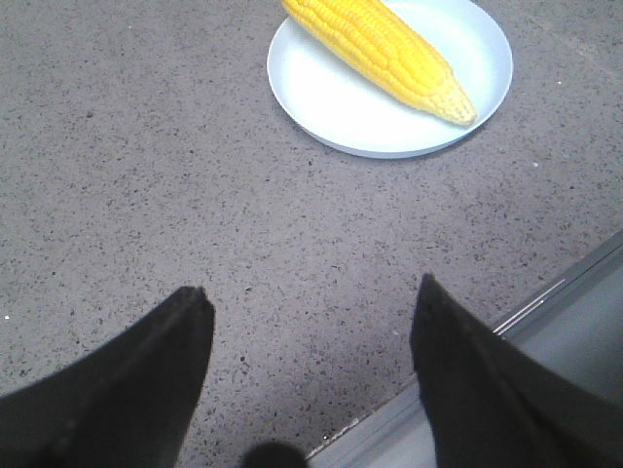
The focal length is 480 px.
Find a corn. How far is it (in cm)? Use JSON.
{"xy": [362, 31], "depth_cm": 33.9}
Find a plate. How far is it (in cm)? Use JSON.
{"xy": [348, 114], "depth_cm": 35.6}
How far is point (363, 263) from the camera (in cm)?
30.0
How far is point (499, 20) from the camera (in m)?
0.405
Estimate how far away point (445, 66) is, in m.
0.333
